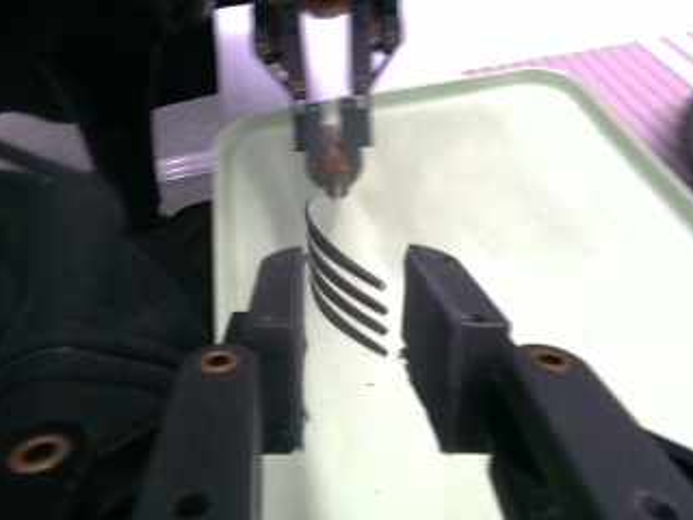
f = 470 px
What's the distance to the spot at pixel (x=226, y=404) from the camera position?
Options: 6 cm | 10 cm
6 cm

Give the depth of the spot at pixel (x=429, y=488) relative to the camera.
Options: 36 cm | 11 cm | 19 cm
19 cm

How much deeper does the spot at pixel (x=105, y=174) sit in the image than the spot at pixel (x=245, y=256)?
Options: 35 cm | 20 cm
20 cm

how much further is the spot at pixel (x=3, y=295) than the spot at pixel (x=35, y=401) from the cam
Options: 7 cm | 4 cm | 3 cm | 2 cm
7 cm

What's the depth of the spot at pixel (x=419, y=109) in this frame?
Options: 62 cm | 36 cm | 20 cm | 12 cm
36 cm

